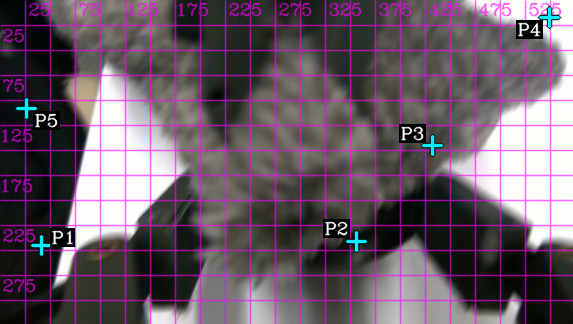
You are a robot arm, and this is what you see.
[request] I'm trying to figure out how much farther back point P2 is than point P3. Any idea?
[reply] ~2.2 centimetres
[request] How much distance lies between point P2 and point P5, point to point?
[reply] ~25.2 centimetres
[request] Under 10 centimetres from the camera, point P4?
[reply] nope
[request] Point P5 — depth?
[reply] ~21.2 centimetres
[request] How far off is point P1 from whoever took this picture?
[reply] ~16.7 centimetres
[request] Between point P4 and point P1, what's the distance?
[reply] ~34.7 centimetres
